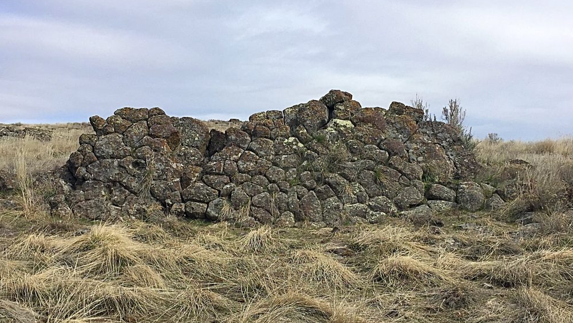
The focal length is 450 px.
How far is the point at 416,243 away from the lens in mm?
5740

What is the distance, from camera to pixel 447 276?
16.0ft

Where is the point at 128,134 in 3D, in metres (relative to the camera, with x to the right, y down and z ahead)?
(-2.69, -0.47, 7.62)

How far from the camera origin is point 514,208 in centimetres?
727

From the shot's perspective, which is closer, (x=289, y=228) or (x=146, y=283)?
(x=146, y=283)

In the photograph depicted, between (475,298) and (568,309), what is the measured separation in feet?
2.49

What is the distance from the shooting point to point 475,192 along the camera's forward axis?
25.2ft

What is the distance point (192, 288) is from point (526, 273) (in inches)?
137

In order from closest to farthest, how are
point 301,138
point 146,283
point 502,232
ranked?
point 146,283, point 502,232, point 301,138

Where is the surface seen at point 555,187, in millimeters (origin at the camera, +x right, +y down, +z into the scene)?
(4390, 430, 7355)

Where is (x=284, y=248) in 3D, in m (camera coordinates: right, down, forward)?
(-0.03, 1.13, 5.84)

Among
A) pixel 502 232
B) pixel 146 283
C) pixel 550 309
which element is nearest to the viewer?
pixel 550 309

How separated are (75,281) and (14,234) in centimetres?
229

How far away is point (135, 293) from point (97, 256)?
1117mm

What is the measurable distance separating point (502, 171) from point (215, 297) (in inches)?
252

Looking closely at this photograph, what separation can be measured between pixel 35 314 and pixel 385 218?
504 cm

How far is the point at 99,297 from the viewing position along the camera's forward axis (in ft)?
13.4

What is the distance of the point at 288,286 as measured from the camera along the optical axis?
4436mm

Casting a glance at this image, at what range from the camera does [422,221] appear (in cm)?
682

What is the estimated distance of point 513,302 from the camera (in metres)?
4.23

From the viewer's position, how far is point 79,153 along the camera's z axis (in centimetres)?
746

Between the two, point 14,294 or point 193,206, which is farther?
point 193,206

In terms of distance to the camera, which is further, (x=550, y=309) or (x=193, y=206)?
(x=193, y=206)
